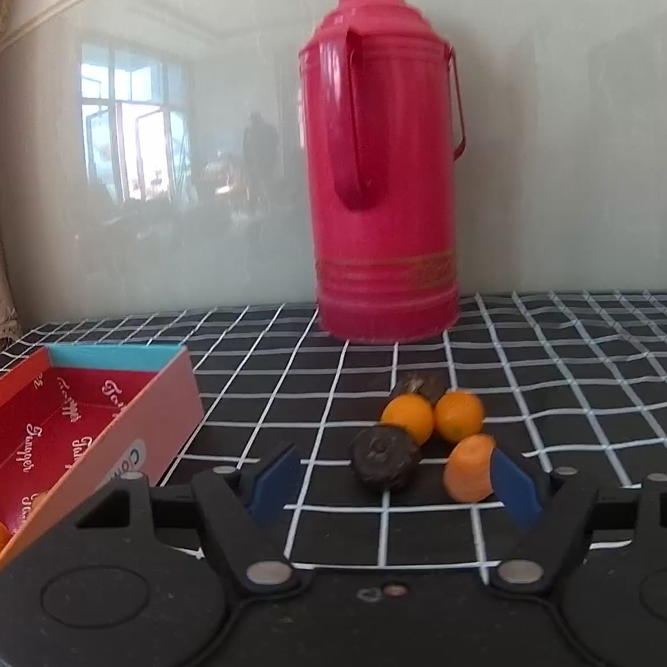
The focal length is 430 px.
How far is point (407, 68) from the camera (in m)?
0.29
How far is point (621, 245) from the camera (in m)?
0.48
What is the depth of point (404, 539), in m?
0.19
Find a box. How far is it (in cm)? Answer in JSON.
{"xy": [74, 417], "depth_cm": 27.4}
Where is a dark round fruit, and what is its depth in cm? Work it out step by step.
Location: (385, 456)
Opposite edges: (366, 484), (400, 428)
Apparent size = √((400 − 366)² + (484 − 428)²) = 66 px
Actual size ≈ 3.5 cm
Distance from the camera = focal length × actual size / apparent size = 430 × 3.5 / 66 = 22.8 cm
